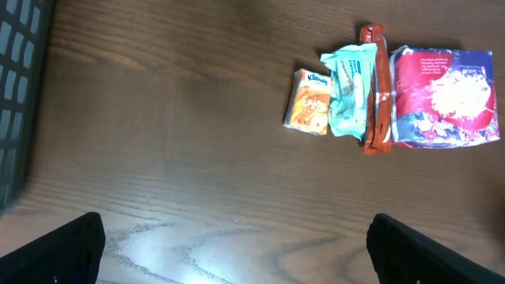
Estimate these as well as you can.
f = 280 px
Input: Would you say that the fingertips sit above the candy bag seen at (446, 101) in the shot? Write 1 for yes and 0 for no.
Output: 0
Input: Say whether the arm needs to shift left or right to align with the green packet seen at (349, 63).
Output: right
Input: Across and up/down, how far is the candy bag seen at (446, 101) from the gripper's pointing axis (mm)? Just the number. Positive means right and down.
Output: (258, 42)
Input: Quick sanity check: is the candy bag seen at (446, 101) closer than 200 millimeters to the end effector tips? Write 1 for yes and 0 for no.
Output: 0
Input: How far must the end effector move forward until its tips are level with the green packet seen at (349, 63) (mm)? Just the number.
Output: 270
